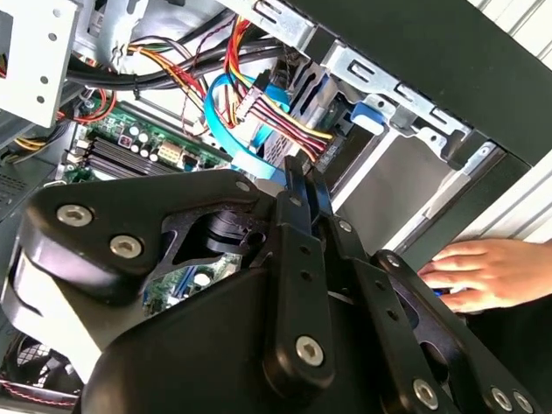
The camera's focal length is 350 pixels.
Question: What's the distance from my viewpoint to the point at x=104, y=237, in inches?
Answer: 2.8in

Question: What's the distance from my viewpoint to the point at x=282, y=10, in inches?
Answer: 5.3in

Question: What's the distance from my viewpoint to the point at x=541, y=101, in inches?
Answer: 6.2in

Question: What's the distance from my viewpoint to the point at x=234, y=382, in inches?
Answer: 2.4in

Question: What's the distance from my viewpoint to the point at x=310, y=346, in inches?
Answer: 2.6in

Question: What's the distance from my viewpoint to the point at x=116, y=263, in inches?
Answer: 2.6in

